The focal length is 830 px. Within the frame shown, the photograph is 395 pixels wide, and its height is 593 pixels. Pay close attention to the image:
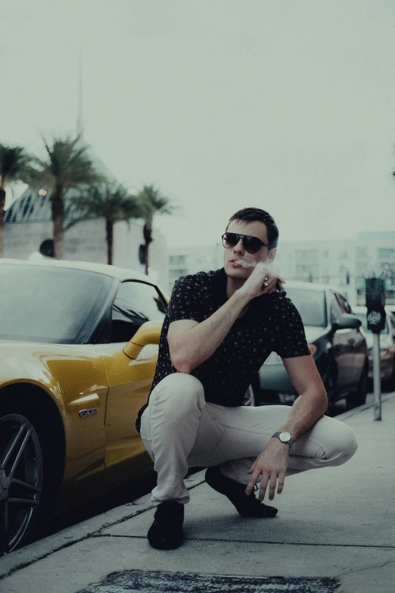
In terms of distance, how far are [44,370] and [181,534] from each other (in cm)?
91

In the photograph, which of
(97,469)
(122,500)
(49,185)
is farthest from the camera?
(49,185)

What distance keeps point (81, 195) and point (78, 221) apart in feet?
6.32

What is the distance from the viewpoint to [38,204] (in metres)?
65.9

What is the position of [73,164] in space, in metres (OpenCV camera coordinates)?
(-5.45, -5.76, 36.12)

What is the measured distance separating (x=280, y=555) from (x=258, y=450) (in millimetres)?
554

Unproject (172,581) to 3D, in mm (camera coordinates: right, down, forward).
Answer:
(-88, 989, 2869)

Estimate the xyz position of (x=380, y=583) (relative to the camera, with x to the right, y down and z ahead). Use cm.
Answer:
(61, 96, 277)

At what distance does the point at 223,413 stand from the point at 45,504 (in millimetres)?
871

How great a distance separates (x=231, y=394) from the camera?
3.62 metres

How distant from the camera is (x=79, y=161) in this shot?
1427 inches

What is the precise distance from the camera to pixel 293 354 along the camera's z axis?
141 inches

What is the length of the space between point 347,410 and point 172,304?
24.2ft

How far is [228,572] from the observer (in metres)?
2.96

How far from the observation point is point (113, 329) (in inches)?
177

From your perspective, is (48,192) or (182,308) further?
(48,192)

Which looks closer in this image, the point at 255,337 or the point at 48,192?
the point at 255,337

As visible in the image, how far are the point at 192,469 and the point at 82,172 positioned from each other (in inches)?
1260

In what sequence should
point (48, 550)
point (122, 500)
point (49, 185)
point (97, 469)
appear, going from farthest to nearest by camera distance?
point (49, 185)
point (122, 500)
point (97, 469)
point (48, 550)

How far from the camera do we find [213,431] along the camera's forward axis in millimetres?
3537

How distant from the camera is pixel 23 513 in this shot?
11.3 feet

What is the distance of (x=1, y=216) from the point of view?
37562 mm

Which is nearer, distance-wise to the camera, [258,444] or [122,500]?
[258,444]
